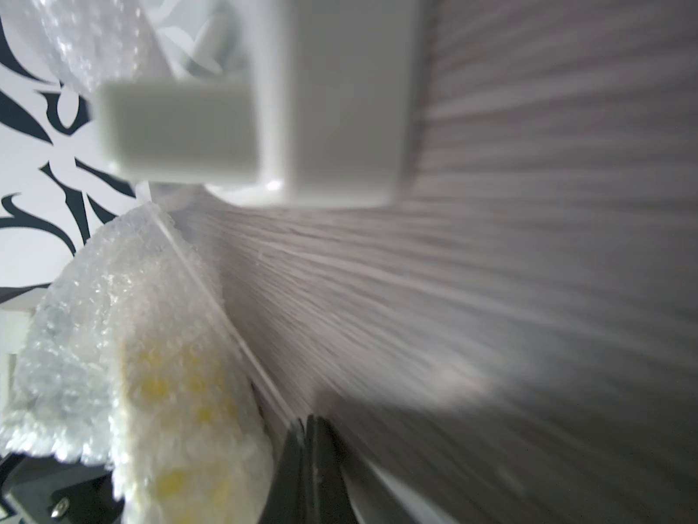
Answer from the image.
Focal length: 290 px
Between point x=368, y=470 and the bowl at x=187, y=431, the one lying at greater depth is the bowl at x=187, y=431.
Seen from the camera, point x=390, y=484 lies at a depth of 7.1 centimeters.
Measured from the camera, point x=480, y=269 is 4.2 centimeters away.
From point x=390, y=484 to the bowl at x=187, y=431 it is 8.9 centimeters.
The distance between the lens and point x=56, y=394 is 10.0 centimeters.
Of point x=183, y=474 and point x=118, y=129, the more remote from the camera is point x=183, y=474.
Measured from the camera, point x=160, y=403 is 11.2 centimeters away.
